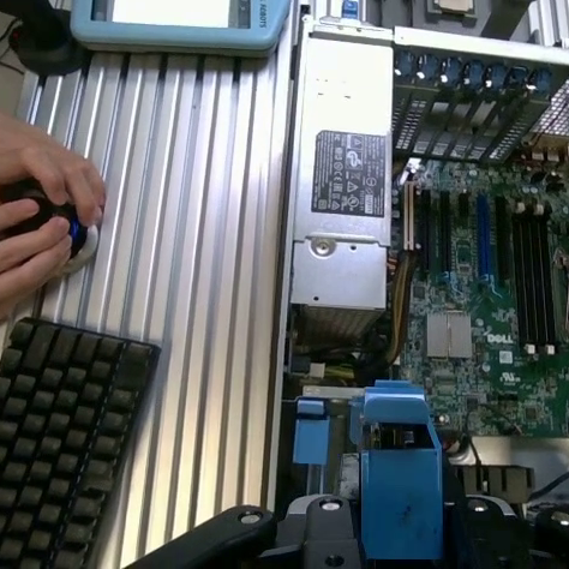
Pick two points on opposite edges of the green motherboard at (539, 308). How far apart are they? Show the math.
True size ~ 27.8 cm
Edges: (535, 436), (545, 172)
Size in pixels = sqrt((545 - 535)**2 + (436 - 172)**2) = 264 px
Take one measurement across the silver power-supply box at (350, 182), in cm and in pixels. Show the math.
True size ~ 6.8 cm
Edges: (292, 182), (390, 183)
Size in pixels = sqrt((390 - 292)**2 + (183 - 182)**2) = 98 px
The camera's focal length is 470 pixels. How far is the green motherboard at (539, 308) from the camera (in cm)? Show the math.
Distance from the camera = focal length * true size / size in pixels = 470 * 27.8 / 264 = 49.5 cm
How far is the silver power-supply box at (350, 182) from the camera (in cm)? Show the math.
Distance from the camera = focal length * true size / size in pixels = 470 * 6.8 / 98 = 32.6 cm
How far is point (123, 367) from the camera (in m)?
0.41
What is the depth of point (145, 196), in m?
0.48
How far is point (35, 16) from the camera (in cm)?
46.4
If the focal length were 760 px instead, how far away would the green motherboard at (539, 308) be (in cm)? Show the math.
Distance from the camera = focal length * true size / size in pixels = 760 * 27.8 / 264 = 80.0 cm
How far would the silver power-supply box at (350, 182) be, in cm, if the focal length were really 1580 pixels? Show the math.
Distance from the camera = focal length * true size / size in pixels = 1580 * 6.8 / 98 = 109.6 cm
